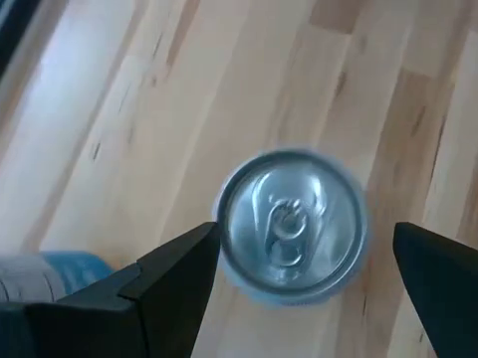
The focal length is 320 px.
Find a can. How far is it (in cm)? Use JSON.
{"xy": [292, 213], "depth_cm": 11.6}
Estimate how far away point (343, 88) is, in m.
0.255
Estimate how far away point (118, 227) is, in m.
0.245
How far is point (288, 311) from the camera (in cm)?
22.6
